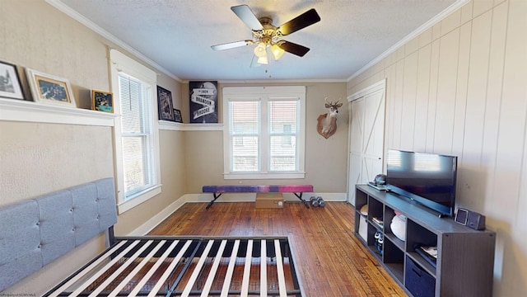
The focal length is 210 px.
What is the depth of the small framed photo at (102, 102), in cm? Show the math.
Opposite edges: (102, 91), (102, 111)
True size ≈ 21.2 cm
Size in pixels = 111 - 91 = 20 px
Depth = focal length · true size / size in pixels = 210 · 21.2 / 20 = 222.6 cm
